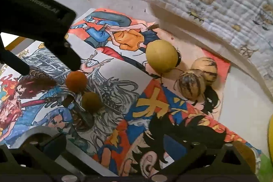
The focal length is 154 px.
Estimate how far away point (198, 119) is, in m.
0.22
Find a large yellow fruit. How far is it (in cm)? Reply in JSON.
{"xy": [162, 56], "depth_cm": 23.4}
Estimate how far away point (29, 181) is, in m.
0.05
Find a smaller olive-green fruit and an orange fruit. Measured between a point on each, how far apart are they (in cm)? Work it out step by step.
Smaller olive-green fruit: pixel (92, 102), depth ≈ 20.5 cm
Orange fruit: pixel (76, 81), depth ≈ 22.1 cm
Gap in the image plane ≈ 4.0 cm
Depth gap = 22.1 - 20.5 = 1.6 cm
Total distance = sqrt(gap in the image plane^2 + depth gap^2) = sqrt(4.0^2 + 1.6^2) = 4.3 cm
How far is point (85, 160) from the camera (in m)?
0.17
